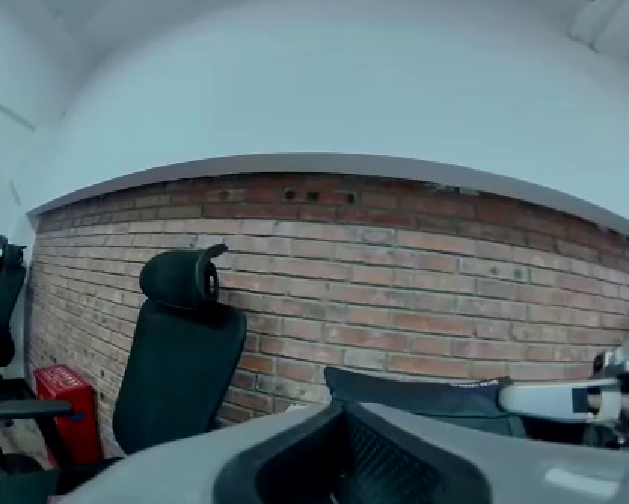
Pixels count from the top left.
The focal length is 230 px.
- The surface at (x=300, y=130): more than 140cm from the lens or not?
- no
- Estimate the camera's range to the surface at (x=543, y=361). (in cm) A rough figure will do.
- The depth is 42cm.
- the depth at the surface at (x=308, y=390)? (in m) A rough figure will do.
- Its depth is about 0.56m.
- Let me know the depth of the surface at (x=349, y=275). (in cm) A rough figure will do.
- Roughly 62cm.
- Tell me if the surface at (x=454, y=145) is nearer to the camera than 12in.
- no
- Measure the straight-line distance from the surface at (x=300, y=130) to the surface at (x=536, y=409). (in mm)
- About 725mm.
